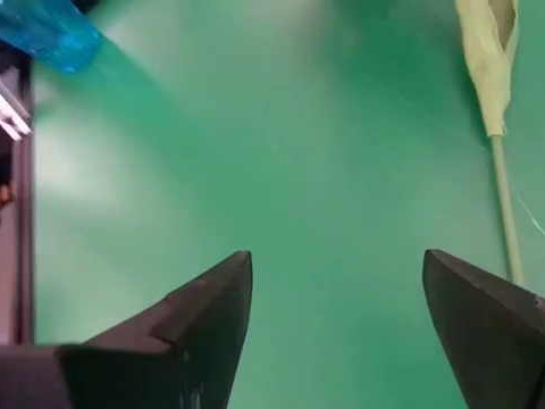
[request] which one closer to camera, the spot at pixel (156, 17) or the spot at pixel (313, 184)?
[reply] The spot at pixel (313, 184) is the nearer one.
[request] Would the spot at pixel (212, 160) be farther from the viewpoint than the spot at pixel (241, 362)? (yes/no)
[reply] Yes.
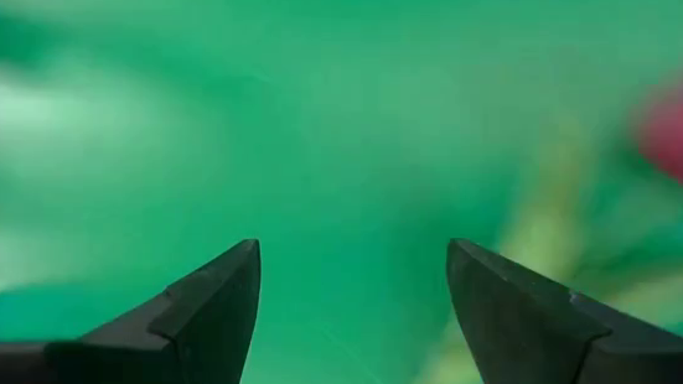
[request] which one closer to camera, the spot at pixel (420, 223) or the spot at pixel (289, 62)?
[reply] The spot at pixel (420, 223) is the nearer one.
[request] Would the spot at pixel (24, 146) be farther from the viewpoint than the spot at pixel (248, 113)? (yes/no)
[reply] Yes.
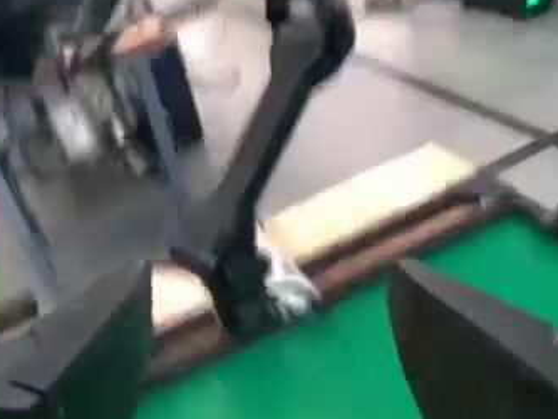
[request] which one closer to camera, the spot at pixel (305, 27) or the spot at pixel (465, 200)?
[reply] The spot at pixel (305, 27) is the nearer one.
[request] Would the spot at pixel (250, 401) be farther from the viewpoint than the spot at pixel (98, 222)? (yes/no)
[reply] No.
